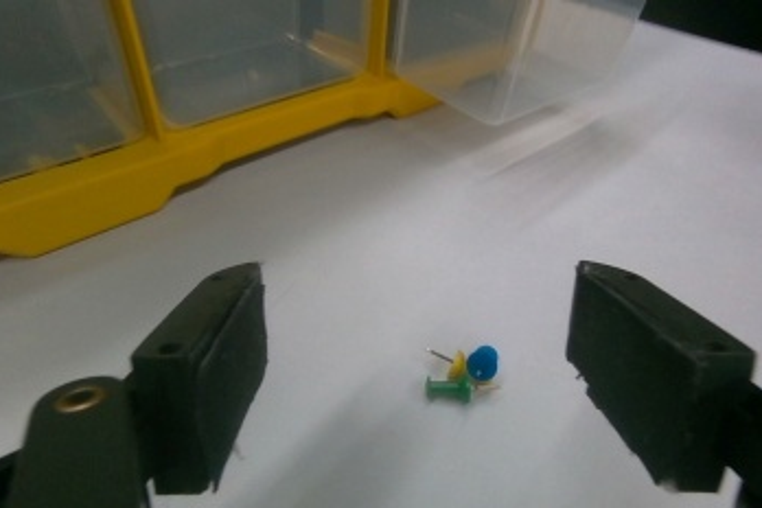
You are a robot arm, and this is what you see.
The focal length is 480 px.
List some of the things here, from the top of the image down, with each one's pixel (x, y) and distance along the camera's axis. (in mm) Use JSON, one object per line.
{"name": "clear plastic drawer", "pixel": [209, 60], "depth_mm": 193}
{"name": "clear plastic drawer", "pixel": [495, 62], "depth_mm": 205}
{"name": "blue push pin", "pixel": [482, 362], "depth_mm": 145}
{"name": "yellow push pin", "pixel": [456, 371], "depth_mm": 148}
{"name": "green push pin", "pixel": [463, 390], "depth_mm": 146}

